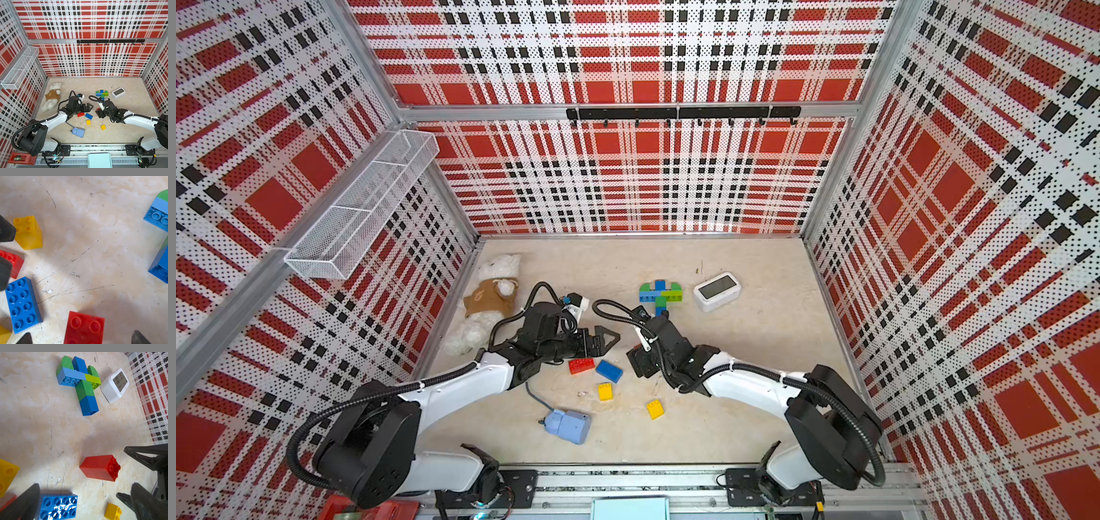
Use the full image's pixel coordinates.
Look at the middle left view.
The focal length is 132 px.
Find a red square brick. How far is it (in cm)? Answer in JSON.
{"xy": [83, 335], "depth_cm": 10.9}
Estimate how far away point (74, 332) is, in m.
0.110
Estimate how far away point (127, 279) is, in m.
0.200
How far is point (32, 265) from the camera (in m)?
0.215
